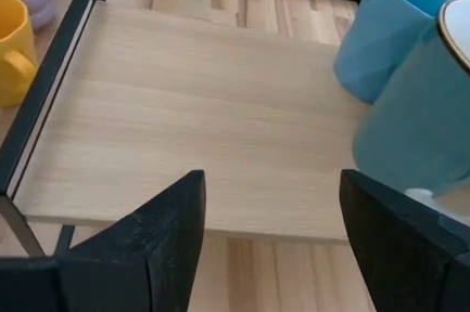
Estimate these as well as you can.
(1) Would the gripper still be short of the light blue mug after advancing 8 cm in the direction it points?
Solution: yes
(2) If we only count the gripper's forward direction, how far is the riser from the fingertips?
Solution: roughly 15.8 cm
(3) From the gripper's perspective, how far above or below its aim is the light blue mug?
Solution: up 3.3 cm
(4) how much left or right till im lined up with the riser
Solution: left 4.0 cm
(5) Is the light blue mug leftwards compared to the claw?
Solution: no
